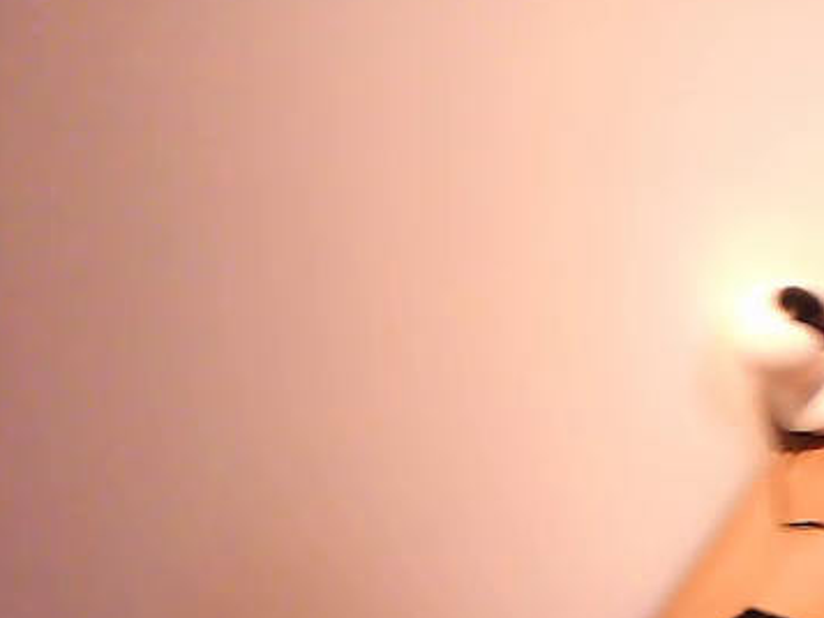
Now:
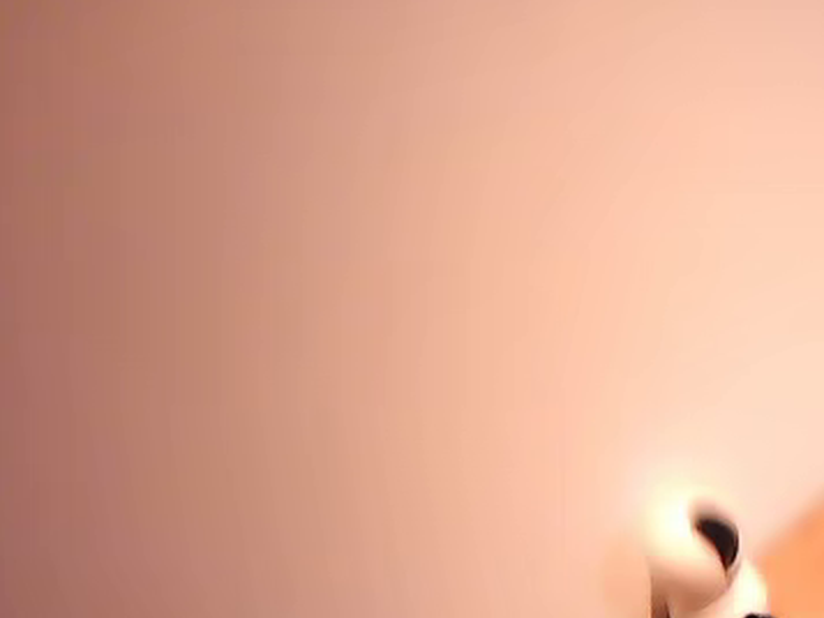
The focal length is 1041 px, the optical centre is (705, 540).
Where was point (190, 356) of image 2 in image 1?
[229, 245]
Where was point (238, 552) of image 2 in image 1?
[337, 435]
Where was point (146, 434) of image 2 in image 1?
[214, 335]
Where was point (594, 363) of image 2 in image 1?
[631, 159]
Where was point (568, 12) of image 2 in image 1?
out of view
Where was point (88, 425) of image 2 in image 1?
[157, 337]
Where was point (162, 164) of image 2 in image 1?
[142, 52]
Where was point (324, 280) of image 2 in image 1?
[333, 134]
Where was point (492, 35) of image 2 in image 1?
out of view
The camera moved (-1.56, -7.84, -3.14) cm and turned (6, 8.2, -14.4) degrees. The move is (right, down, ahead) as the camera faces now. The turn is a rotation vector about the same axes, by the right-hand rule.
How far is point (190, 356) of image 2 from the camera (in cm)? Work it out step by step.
Match in image 1: (229, 245)
Lens distortion: small
With the camera's turn undone = (229, 245) rotated by (-6, -8.2, 14.4) degrees = (137, 210)
Disparity in y = 210 - 356 = -146 px
Pixels from centre = 210 - 540 = -330 px
Depth = (focal length * move down - pixels from centre * move ahead) / disparity = (1041 * (-7.84) - (-330) * (-3.14)) / (-146) = (-8161.44 - 1036.2) / (-146) = -9197.64 / (-146) = 63.0 cm
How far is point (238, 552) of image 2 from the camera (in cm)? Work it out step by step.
Match in image 1: (337, 435)
Lens distortion: small
With the camera's turn undone = (337, 435) rotated by (-6, -8.2, 14.4) degrees = (192, 428)
Disparity in y = 428 - 552 = -124 px
Pixels from centre = 428 - 540 = -112 px
Depth = (focal length * move down - pixels from centre * move ahead) / disparity = (1041 * (-7.84) - (-112) * (-3.14)) / (-124) = (-8161.44 - 351.68) / (-124) = -8513.12 / (-124) = 68.7 cm
